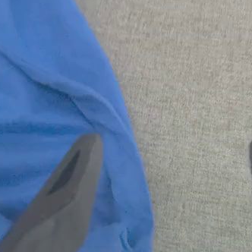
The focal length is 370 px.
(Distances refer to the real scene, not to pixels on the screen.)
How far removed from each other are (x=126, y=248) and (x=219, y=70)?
4.14 inches

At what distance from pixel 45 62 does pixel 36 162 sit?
0.163ft

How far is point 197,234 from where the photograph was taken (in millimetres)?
171

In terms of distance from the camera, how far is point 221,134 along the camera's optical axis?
18.7 centimetres

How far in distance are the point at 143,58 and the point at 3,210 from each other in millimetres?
104

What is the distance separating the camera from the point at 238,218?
172 mm

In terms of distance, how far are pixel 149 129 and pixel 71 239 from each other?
0.375 ft

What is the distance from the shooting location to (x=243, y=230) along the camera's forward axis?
0.170 meters

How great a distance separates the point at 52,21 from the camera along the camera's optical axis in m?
0.197

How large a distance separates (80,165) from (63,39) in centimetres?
11.8

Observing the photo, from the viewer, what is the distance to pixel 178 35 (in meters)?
0.210

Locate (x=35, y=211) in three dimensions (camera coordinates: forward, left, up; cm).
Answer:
(7.8, 1.8, -1.7)

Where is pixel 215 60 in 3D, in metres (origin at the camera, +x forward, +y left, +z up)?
(0.202, -0.050, 0.036)

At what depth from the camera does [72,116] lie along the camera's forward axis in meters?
0.182

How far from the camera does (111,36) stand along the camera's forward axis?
0.214 metres

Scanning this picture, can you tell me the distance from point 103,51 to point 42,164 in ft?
0.210

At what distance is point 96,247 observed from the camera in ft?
0.472

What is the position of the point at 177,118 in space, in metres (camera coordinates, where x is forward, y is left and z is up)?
(0.192, -0.027, 0.004)
